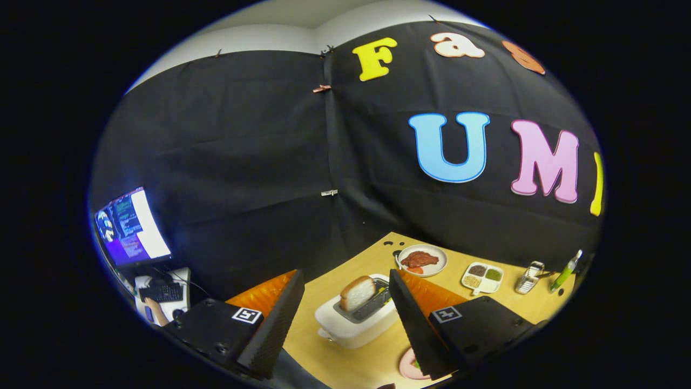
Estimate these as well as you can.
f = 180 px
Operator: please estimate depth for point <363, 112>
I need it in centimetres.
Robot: 81.4
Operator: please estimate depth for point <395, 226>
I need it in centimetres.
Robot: 91.4
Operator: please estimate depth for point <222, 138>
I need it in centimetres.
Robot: 60.9
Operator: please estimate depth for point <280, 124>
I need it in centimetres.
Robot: 79.9
